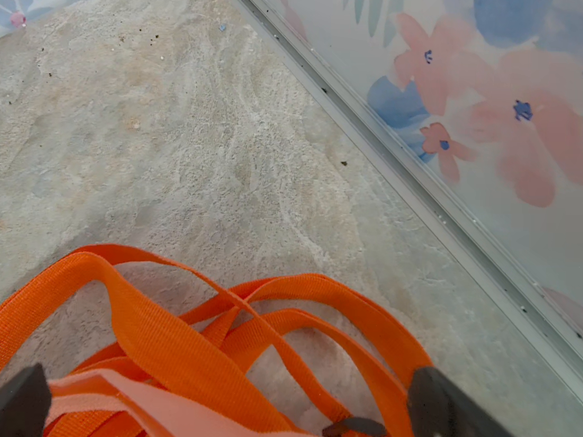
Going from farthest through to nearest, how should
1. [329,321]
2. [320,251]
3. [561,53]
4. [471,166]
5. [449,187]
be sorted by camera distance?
[449,187], [471,166], [320,251], [329,321], [561,53]

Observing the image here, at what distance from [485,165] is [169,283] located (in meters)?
0.23

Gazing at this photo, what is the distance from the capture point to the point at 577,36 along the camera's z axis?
0.639 feet

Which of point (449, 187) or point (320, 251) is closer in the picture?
point (320, 251)

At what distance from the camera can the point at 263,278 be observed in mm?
259

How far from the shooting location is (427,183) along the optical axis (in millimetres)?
336

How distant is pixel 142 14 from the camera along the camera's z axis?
0.33m

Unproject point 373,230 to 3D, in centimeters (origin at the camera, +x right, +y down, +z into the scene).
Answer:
(5.5, 0.6, 28.1)

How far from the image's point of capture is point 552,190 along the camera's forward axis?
254 mm

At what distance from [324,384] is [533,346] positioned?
132 millimetres

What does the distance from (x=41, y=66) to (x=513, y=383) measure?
416mm

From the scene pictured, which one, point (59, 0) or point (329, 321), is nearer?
point (329, 321)

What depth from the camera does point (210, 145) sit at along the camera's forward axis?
0.29 metres

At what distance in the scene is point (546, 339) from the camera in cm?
29.4

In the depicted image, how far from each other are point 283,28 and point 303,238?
228 mm

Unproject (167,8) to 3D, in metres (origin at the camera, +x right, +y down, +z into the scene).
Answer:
(-0.123, -0.193, 0.339)

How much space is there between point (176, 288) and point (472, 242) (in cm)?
22.7

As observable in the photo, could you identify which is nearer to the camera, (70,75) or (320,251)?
(320,251)

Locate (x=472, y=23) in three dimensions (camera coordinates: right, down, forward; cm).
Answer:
(10.4, -10.8, 23.0)

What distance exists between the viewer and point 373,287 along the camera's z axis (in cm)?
26.6

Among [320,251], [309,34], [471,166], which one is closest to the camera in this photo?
[320,251]

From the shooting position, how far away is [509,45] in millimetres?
222

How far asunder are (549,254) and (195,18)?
0.33m
